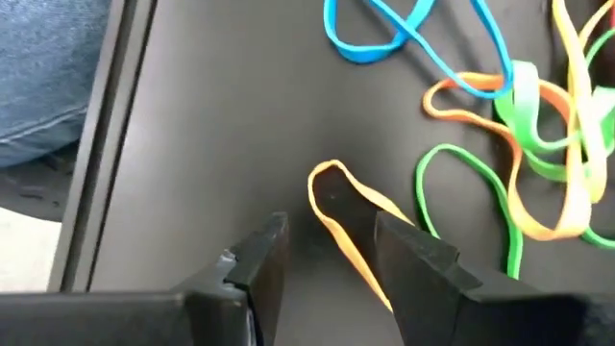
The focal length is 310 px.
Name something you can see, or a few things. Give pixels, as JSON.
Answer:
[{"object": "orange band", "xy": [341, 216]}]

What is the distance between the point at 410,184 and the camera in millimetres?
114

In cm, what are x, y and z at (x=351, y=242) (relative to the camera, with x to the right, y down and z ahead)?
(1.6, 2.5, 11.5)

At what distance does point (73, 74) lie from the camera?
5.44 inches

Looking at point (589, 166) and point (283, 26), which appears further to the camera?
point (283, 26)

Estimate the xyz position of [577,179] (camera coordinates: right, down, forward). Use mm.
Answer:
(80, 2, 93)

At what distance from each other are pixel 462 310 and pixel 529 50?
0.318 feet

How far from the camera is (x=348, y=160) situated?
11.8 centimetres

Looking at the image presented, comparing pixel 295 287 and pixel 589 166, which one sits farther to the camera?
pixel 295 287

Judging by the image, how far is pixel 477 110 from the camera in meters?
0.110

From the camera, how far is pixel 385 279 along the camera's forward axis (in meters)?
0.098

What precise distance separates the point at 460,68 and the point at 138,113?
0.129m

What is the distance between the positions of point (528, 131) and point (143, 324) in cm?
11.2

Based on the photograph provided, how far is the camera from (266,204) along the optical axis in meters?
0.123

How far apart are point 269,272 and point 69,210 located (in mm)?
119

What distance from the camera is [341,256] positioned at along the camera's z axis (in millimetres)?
117

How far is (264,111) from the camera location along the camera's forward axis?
123mm

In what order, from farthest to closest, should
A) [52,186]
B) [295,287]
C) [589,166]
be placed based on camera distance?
[52,186] → [295,287] → [589,166]
